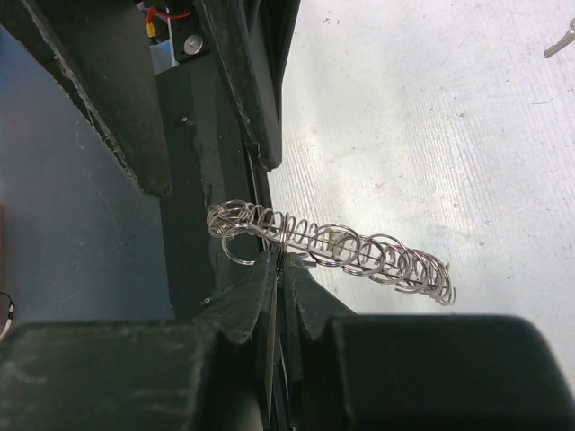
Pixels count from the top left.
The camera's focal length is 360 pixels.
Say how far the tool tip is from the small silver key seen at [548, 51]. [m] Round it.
0.37 m
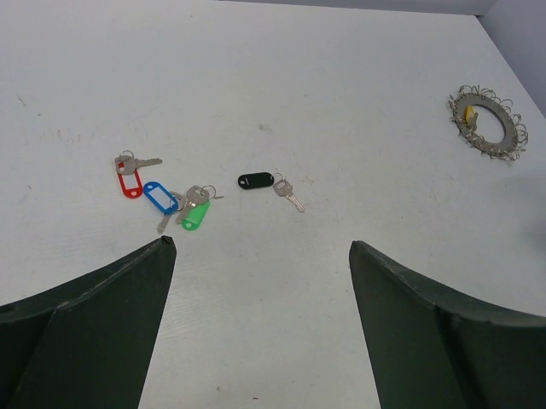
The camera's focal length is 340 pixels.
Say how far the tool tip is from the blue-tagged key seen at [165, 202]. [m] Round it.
0.27 m
